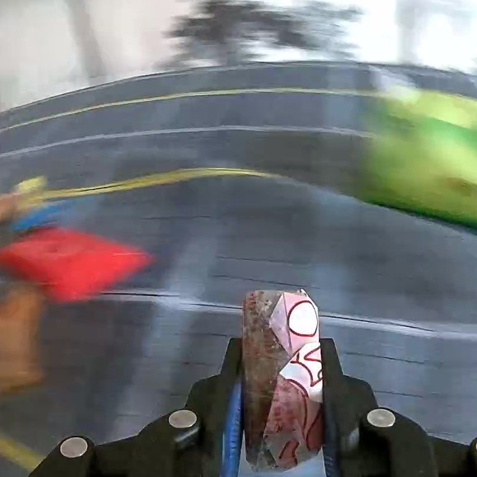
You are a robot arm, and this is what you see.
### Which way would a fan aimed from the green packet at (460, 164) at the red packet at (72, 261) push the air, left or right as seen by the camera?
Left

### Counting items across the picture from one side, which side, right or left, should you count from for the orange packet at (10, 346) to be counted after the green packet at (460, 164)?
Right

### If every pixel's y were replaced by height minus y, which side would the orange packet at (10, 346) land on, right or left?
Left

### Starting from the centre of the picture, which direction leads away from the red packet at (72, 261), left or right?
Right

